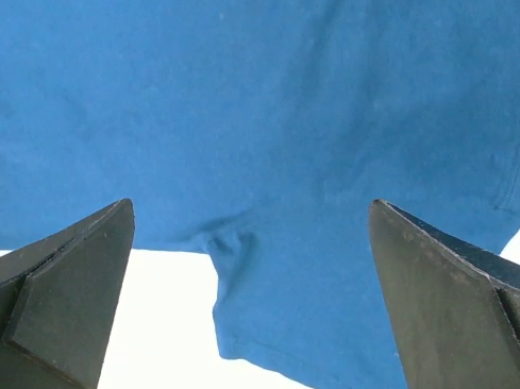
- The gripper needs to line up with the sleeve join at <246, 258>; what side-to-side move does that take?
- 0.5 centimeters left
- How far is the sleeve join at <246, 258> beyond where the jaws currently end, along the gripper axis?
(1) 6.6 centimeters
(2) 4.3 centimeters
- 1
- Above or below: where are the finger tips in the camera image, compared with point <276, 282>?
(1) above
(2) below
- 1
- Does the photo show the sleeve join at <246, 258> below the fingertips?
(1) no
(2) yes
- 2
